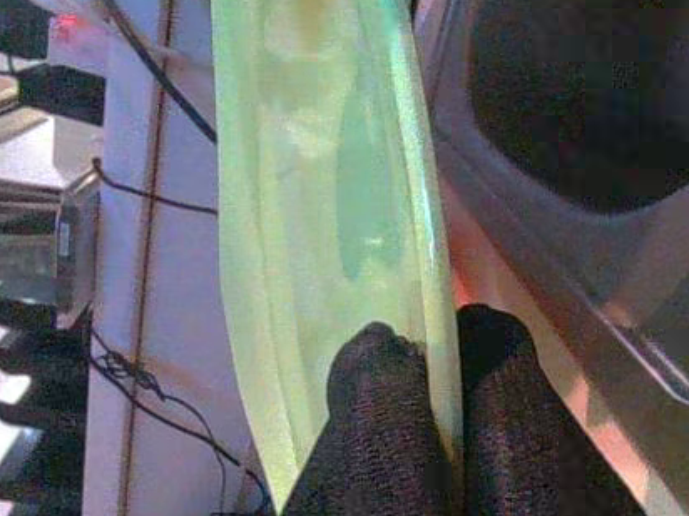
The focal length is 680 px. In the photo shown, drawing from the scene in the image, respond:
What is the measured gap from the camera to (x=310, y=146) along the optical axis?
0.174 metres

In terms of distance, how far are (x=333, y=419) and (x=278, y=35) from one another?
0.420 feet

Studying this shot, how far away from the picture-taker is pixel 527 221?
285 mm

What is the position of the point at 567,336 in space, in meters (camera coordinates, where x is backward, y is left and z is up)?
(-0.218, -0.074, -0.026)

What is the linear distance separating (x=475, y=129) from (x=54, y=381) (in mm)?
569

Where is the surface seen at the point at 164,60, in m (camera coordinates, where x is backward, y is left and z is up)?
(-0.534, 0.139, 0.151)

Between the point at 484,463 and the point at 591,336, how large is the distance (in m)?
0.148

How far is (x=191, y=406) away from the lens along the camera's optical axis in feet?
2.215

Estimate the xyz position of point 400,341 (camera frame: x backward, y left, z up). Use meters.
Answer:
(-0.081, -0.007, -0.010)

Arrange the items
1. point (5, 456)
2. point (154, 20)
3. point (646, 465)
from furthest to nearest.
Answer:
point (5, 456) → point (154, 20) → point (646, 465)

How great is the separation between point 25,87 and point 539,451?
25.23 inches

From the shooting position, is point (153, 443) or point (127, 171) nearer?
point (127, 171)

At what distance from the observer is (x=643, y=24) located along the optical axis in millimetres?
449

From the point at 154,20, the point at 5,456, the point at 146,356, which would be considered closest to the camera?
the point at 154,20

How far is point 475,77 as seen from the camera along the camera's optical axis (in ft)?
1.443

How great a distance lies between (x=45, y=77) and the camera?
604 millimetres

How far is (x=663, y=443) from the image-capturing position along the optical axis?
0.507 ft

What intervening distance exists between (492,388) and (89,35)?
591 mm

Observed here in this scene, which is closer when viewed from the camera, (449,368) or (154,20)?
(449,368)

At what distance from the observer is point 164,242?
59.7 centimetres

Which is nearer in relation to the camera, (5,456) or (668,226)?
(668,226)

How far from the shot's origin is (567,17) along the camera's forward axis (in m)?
0.450
